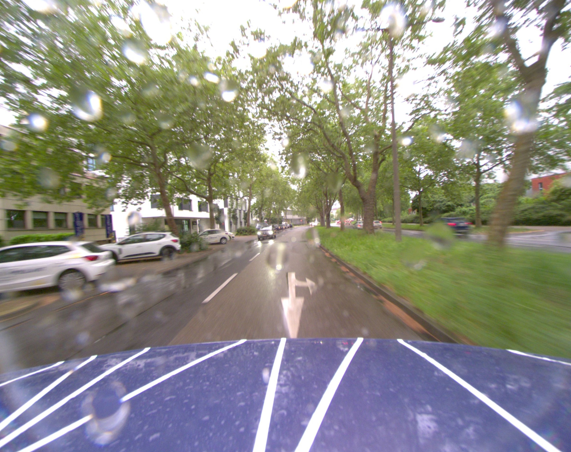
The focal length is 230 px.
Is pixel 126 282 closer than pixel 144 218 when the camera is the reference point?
Yes

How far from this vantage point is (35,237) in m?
15.3

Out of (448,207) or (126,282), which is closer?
(126,282)

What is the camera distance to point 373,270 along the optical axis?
18.5 ft

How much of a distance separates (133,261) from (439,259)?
12853 millimetres

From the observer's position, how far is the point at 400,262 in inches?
270

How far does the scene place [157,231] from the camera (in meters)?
14.2

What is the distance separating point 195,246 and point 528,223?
31.9 meters

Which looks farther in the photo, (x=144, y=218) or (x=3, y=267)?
(x=144, y=218)

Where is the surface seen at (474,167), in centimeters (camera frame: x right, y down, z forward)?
(2093, -650, 2527)

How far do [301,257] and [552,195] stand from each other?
1280 inches

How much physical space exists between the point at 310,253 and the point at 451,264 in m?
6.97

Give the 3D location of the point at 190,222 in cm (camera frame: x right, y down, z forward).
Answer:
(-1931, -76, 4622)

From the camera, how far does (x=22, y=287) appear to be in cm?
596

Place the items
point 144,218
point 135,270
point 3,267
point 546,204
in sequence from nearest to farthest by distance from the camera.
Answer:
point 3,267, point 135,270, point 546,204, point 144,218

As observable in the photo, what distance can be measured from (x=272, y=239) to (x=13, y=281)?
63.5ft

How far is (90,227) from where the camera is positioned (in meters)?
22.2

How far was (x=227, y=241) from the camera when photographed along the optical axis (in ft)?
69.7

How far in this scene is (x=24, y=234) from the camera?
16.3 meters

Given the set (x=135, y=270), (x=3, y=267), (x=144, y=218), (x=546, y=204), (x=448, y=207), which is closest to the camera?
(x=3, y=267)

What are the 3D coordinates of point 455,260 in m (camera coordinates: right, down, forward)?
(4.81, 0.96, 6.46)

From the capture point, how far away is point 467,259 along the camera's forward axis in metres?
5.68

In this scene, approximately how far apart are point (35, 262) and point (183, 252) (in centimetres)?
858
